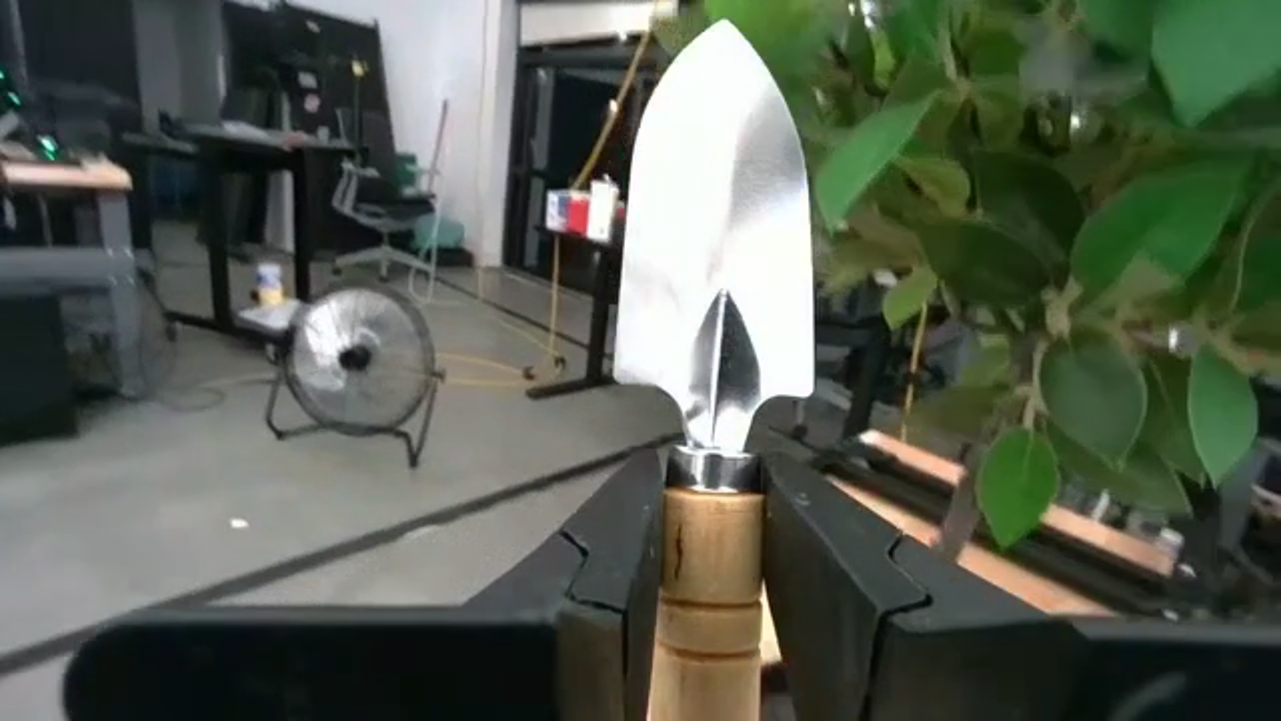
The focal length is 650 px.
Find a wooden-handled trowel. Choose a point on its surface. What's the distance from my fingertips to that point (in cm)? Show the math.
Where the fingertips would meet: pixel (706, 480), depth ≈ 11.0 cm
Wooden-handled trowel: pixel (713, 343), depth ≈ 10.6 cm
Ahead = object depth - fingertip depth = 10.6 - 11.0 = -0.4 cm
Right of the fingertips ≈ 0.1 cm
Down from the fingertips ≈ -2.3 cm
Straight-line distance = √(ahead² + right² + down²) = √((-0.4)² + 0.1² + (-2.3)²) = 2.3 cm
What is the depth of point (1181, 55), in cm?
10.6
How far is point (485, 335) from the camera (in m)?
3.79
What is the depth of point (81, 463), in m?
2.03
